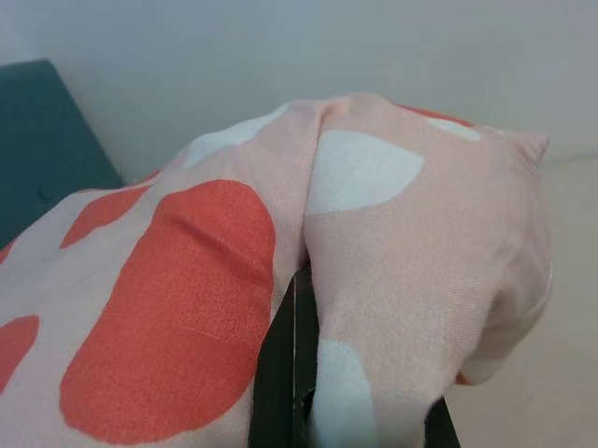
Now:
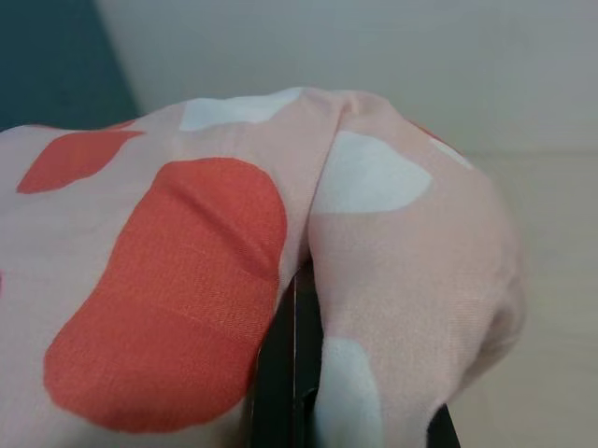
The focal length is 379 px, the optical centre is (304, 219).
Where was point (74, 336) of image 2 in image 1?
moved
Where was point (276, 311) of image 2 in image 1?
moved
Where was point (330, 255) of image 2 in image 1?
moved
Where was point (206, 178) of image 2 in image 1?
moved
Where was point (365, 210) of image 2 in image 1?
moved
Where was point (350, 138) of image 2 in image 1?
moved
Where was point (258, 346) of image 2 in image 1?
moved
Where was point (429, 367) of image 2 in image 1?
moved
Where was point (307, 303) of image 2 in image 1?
on the gripper
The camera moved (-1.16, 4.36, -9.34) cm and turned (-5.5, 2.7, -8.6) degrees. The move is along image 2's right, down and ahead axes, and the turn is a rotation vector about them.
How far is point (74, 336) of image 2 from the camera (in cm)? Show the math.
In image 1: it moved, so can't triangulate
Depth ~ 7.0 cm
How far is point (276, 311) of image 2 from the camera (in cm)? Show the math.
In image 1: it moved, so can't triangulate
Depth ~ 8.5 cm
